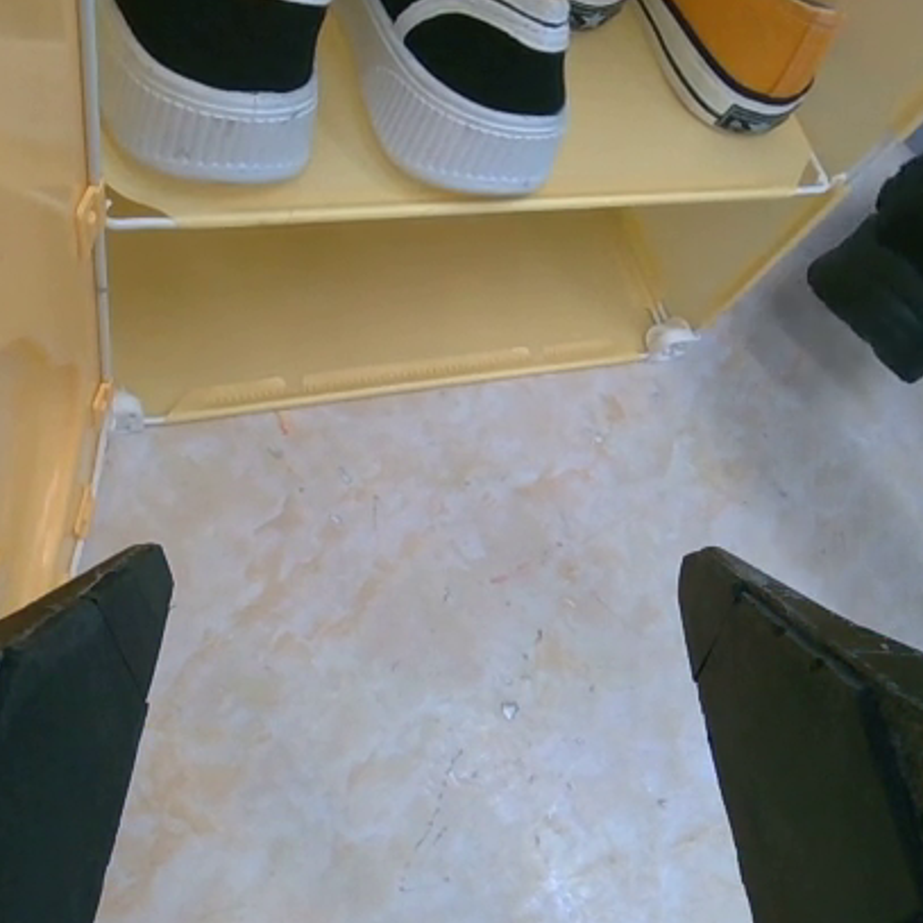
If the black-and-white shoe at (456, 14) shifted slightly left in the frame, would the horizontal distance between the black-and-white shoe and the orange sneaker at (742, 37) shrink?
Answer:
No.
When listing objects in order starting from the image's right edge, does the orange sneaker come after or before the gripper?
Answer:
Before.
